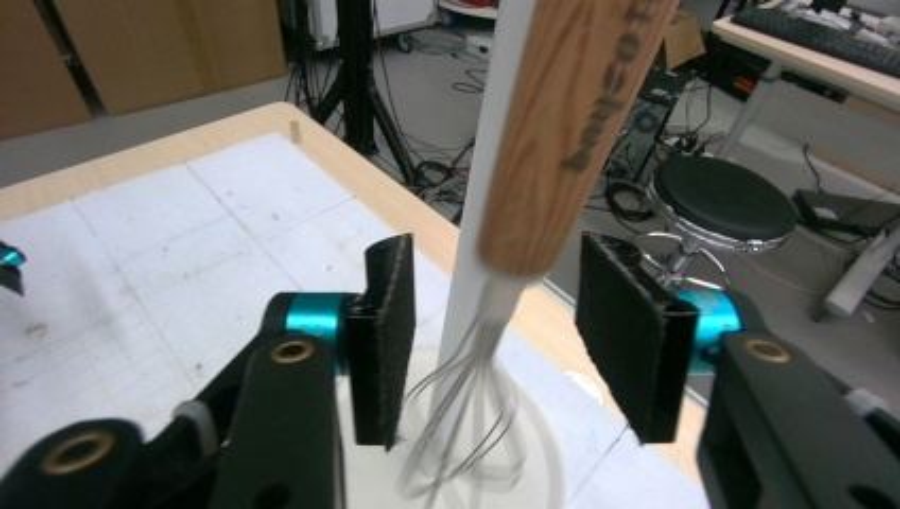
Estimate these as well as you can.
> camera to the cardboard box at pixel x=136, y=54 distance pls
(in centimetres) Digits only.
167.3
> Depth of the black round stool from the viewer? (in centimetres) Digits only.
101.2
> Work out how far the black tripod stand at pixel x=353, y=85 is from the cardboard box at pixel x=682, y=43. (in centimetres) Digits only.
185.0
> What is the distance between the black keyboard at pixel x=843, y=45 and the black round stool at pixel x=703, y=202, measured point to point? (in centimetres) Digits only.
66.8
